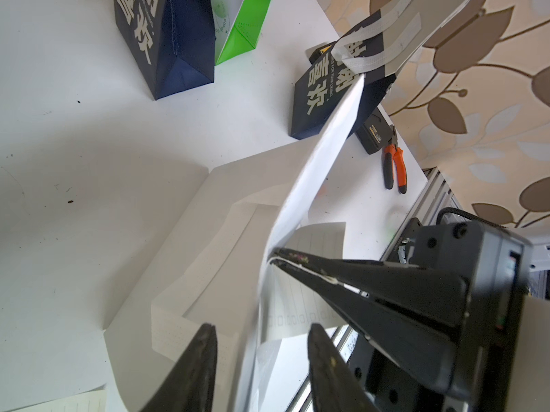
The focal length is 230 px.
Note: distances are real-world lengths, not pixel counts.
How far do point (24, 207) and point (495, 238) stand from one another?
0.388m

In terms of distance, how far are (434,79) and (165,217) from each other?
26.59 inches

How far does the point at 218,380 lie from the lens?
11.0 centimetres

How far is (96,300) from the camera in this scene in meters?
0.241

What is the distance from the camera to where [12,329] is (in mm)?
205

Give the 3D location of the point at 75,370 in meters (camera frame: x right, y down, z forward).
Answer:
(-0.201, 0.155, 0.220)

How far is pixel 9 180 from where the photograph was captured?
22.8 cm

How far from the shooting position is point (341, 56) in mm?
346

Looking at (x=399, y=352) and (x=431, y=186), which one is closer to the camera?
(x=399, y=352)

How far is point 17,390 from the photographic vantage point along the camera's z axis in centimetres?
19.9

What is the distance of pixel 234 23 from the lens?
0.333 meters

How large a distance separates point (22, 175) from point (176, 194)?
6.22 inches

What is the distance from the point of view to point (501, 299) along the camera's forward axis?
11.4 centimetres

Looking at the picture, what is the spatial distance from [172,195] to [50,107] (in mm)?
167

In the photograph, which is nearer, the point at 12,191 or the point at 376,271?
the point at 376,271

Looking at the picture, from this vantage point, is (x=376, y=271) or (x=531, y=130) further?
(x=531, y=130)

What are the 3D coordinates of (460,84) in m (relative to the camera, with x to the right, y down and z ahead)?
(0.427, -0.264, 0.559)
